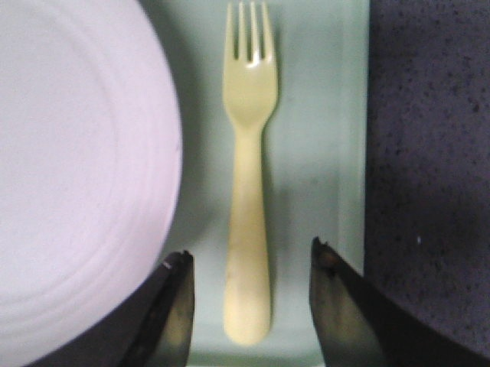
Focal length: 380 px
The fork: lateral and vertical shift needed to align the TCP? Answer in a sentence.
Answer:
Correction is 1 millimeter to the left and 54 millimeters up.
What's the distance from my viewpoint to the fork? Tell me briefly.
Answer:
About 176 millimeters.
